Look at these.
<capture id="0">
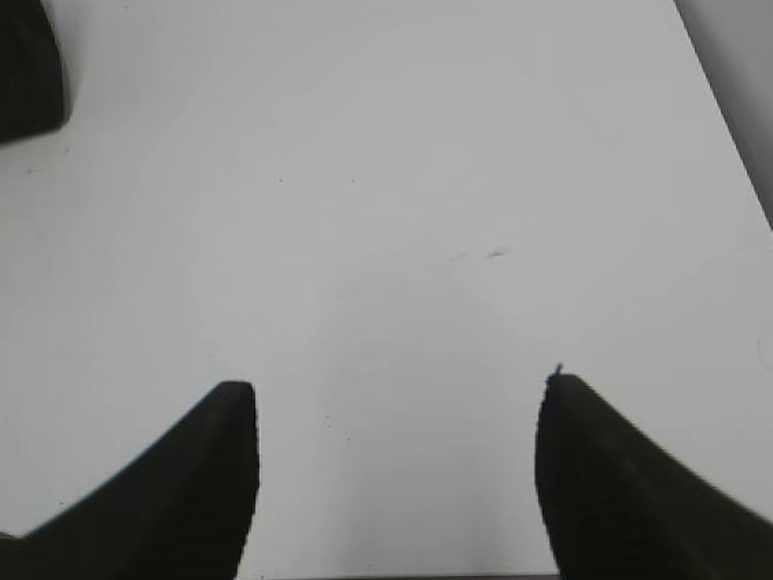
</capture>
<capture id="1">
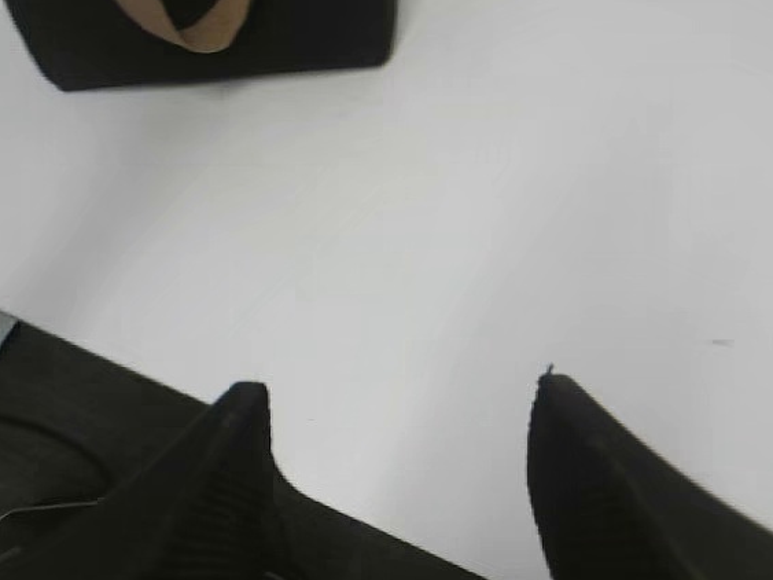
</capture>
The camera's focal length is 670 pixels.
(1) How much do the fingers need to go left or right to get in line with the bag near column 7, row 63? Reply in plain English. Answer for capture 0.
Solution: It's 22.7cm left.
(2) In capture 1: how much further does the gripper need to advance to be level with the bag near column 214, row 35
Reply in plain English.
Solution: Estimated 36.7cm.
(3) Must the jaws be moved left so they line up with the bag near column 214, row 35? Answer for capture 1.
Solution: Yes
